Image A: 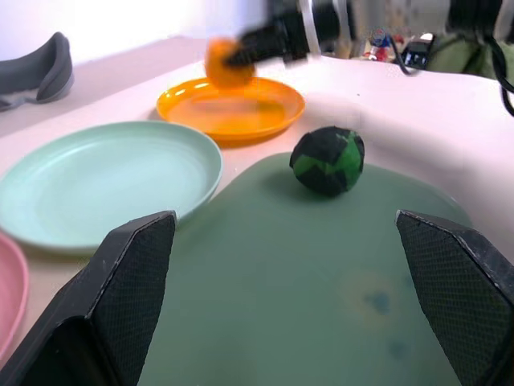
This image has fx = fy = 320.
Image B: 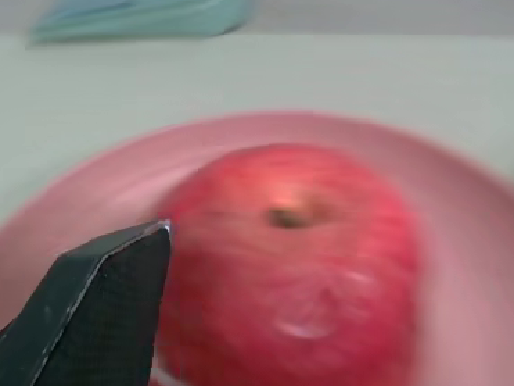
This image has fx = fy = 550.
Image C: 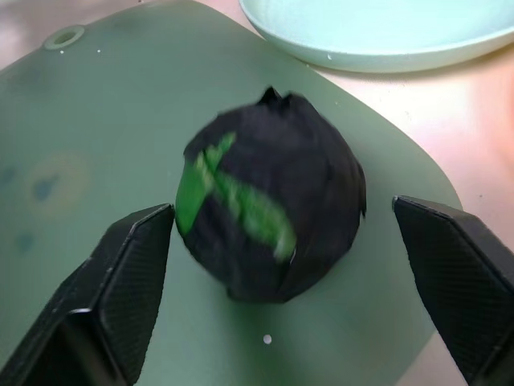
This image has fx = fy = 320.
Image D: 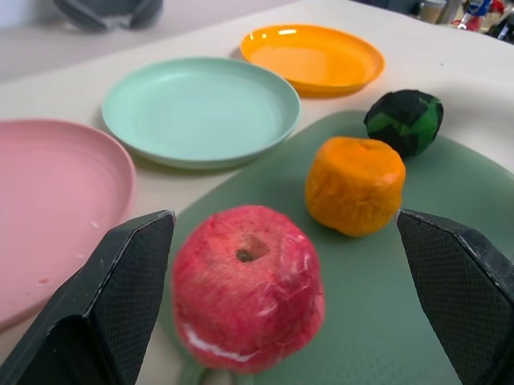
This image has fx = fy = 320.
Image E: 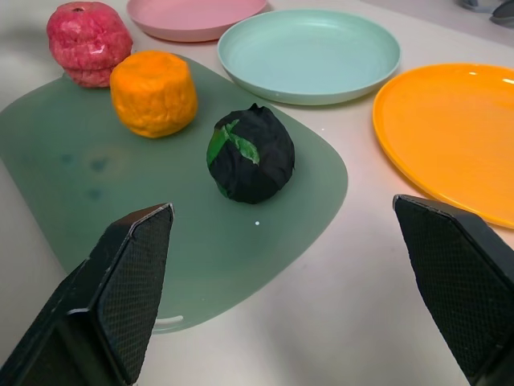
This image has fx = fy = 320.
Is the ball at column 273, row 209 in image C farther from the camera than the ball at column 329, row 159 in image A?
No
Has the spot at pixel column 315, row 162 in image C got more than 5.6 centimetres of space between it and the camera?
Yes
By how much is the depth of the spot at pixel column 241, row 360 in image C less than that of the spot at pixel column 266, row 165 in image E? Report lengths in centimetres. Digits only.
8.9
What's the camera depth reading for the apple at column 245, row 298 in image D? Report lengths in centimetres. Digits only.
12.2
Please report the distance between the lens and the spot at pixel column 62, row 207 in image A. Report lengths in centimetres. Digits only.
27.1
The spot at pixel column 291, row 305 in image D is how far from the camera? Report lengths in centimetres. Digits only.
12.6
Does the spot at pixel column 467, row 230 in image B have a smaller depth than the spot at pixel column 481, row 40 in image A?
Yes
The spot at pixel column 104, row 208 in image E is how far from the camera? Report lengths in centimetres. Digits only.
22.7
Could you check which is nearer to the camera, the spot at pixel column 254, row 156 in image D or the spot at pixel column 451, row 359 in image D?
spot at pixel column 451, row 359 in image D
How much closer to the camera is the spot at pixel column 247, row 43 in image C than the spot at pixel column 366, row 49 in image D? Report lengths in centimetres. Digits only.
24.2
